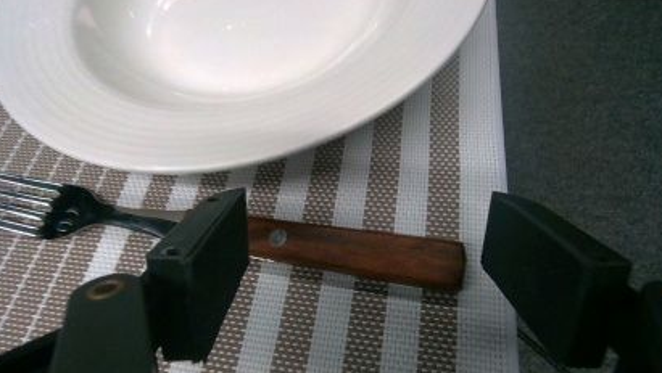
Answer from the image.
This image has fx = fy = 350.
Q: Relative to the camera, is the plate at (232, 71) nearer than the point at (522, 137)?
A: Yes
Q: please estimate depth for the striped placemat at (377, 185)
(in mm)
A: 138mm
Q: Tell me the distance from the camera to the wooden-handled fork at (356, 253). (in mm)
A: 118mm
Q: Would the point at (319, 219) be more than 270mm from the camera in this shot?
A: No
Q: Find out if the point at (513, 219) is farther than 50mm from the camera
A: Yes
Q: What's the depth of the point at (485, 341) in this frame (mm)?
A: 111mm
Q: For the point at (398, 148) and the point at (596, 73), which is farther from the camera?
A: The point at (596, 73)
